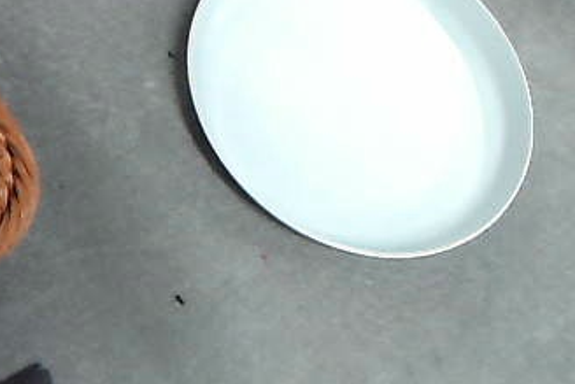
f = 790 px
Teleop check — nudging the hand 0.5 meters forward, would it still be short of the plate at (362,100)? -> no
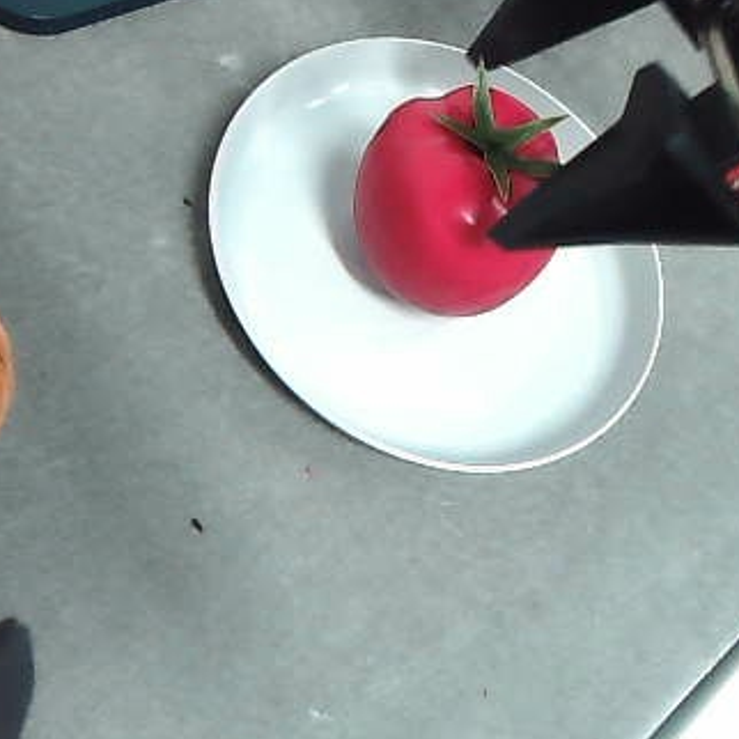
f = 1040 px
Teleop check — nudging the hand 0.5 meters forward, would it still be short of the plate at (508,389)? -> no
